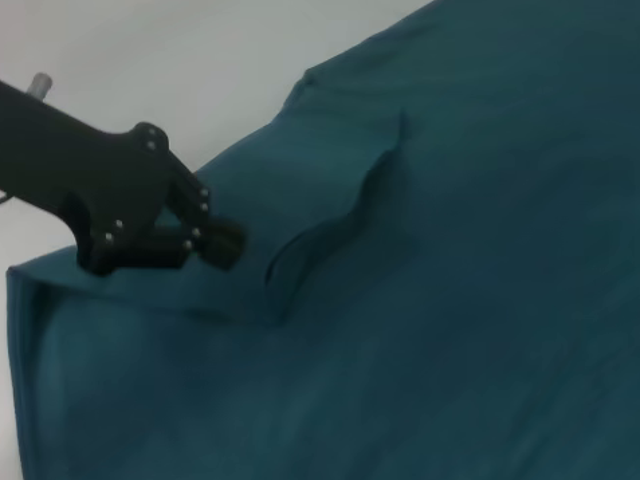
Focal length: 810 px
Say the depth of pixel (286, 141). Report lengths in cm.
55.5 cm, roughly.
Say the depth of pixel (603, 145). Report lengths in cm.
49.0 cm, roughly.
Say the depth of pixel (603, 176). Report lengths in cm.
47.4 cm, roughly.
